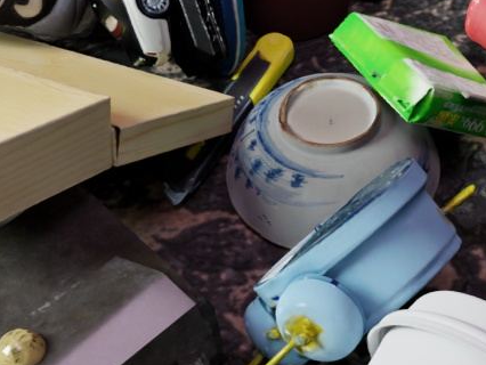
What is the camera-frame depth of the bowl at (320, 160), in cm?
68.9
